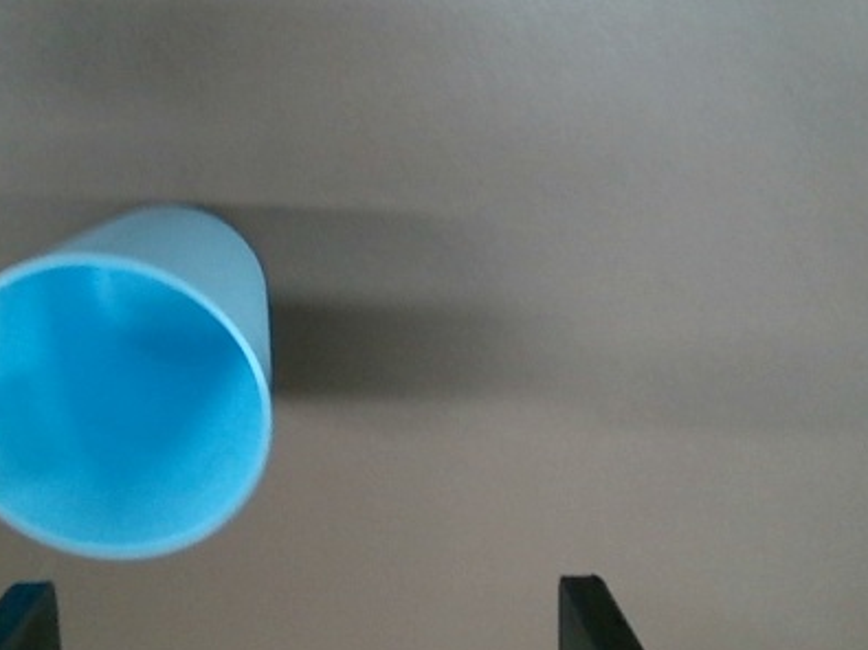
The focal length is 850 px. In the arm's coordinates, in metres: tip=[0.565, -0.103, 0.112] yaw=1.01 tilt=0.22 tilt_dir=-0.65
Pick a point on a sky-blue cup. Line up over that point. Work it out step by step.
Sky-blue cup: pixel (102, 374)
Where the gripper would land: (337, 350)
Offset right in the image ≈ -0.070 m
Offset up in the image ≈ -0.001 m
Image right, in the arm's axes = (cos(yaw), sin(yaw)) = (cos(1.01), sin(1.01)) = (0.532, 0.847)
Image up, in the arm's axes = (-sin(yaw), cos(yaw)) = (-0.847, 0.532)
Move = offset right × image right + offset up × image up = -0.070 × (0.532, 0.847) + (-0.001) × (-0.847, 0.532) = (-0.036, -0.060) m
Goal = tip + move = (0.565, -0.103) + (-0.036, -0.060) = (0.529, -0.163) m
Distance to move = √((-0.036)² + (-0.060)²) = 0.070 m
Lined up to begin with (within 0.02 m)? 0.070 ≥ 0.02, so no
